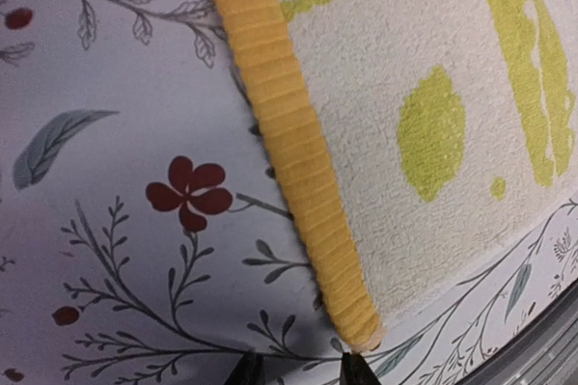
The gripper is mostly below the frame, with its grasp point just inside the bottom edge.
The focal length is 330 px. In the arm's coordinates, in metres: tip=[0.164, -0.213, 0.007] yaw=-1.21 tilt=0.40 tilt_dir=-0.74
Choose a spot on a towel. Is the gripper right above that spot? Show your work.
Towel: at (431, 106)
Going straight down, the gripper lands at: (295, 356)
Error right in the picture ≈ 0.045 m
Error up in the picture ≈ 0.078 m
Picture right, in the arm's axes = (cos(yaw), sin(yaw)) = (cos(-1.21), sin(-1.21)) = (0.353, -0.936)
Picture up, in the arm's axes = (-sin(yaw), cos(yaw)) = (0.936, 0.353)
Move = error right · picture right + error up · picture up = 0.045 · (0.353, -0.936) + 0.078 · (0.936, 0.353) = (0.089, -0.015) m
Goal = tip + move = (0.164, -0.213) + (0.089, -0.015) = (0.253, -0.228) m
Length of the move = √(0.089² + (-0.015)²) = 0.090 m
Lined up (within 0.02 m)? 0.090 ≥ 0.02, so no
